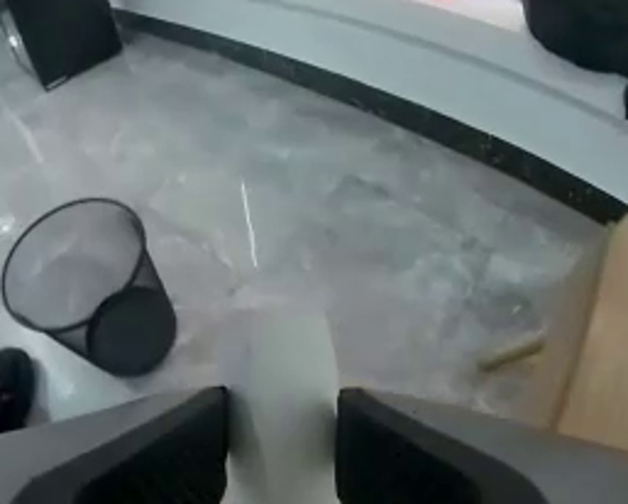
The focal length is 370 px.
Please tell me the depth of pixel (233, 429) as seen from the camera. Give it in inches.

around 4.4in

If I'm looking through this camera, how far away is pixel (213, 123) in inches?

around 43.1in

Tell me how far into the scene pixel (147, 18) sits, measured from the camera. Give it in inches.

around 57.5in

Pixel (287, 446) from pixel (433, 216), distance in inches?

around 34.0in

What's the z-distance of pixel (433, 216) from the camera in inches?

around 35.6in

